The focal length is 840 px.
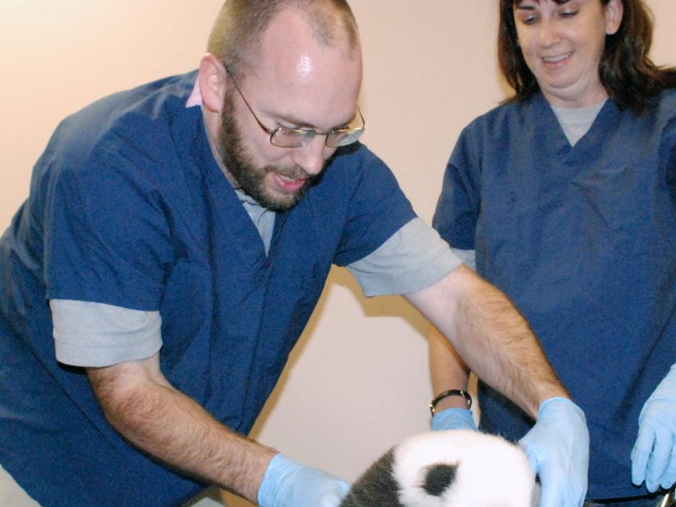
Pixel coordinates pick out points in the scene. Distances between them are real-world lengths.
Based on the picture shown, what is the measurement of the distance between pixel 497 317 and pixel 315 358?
3.02 ft

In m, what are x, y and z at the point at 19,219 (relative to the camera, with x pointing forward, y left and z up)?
(1.44, 0.55, 0.06)

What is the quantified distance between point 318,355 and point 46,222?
1.12 m

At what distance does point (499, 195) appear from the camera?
164 cm

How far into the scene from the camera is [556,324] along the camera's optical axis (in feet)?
4.93

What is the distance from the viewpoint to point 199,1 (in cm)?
221

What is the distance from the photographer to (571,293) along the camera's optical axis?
4.91 feet

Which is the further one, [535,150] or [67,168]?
[535,150]

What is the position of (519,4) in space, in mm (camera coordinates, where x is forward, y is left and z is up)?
(1629, -352, 484)

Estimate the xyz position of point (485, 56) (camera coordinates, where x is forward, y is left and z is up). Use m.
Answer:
(2.20, -0.39, 0.52)

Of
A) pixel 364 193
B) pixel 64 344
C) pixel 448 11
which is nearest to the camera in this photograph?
pixel 64 344

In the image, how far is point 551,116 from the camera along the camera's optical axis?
66.0 inches

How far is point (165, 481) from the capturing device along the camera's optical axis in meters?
1.38

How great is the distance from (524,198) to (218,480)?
0.80 meters

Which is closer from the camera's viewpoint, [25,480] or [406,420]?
[25,480]

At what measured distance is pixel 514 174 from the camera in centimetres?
165

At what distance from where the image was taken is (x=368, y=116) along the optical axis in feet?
7.26

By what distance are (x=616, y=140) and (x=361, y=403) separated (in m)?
1.01

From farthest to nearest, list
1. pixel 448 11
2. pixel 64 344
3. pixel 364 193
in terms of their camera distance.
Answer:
pixel 448 11
pixel 364 193
pixel 64 344

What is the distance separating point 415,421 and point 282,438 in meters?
0.36

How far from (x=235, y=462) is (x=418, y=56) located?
134 centimetres

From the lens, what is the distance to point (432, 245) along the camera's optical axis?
1502 millimetres
